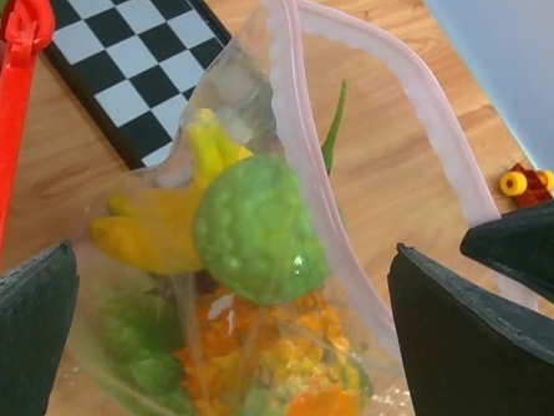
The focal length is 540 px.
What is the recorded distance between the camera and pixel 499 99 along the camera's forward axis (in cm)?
77.6

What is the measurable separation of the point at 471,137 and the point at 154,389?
0.517m

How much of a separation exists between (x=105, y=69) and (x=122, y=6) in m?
0.073

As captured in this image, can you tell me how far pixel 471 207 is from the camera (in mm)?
240

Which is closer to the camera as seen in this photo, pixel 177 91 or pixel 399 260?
pixel 399 260

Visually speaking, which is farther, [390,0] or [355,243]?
[390,0]

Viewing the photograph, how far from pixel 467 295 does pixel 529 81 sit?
2.353 ft

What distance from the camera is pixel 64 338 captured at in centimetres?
13.4

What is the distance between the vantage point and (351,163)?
1.938 feet

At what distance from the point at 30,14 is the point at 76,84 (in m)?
0.233

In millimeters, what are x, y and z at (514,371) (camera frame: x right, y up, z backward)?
(37, -25, -87)

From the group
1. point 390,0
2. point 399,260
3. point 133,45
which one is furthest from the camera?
point 390,0

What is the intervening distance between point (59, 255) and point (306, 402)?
0.546 ft

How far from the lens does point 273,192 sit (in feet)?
0.808

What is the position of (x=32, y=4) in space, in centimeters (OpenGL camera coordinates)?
(-11.5, 9.6, -24.3)

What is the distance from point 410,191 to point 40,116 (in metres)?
0.392

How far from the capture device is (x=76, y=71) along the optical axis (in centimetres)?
46.1

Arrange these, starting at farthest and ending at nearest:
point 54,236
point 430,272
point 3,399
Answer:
point 54,236
point 430,272
point 3,399

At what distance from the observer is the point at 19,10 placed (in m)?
0.245

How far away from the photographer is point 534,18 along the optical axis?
0.694m

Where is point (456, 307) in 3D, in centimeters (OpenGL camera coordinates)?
(3.5, -1.9, -10.8)

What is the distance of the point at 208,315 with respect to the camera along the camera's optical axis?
28.0cm
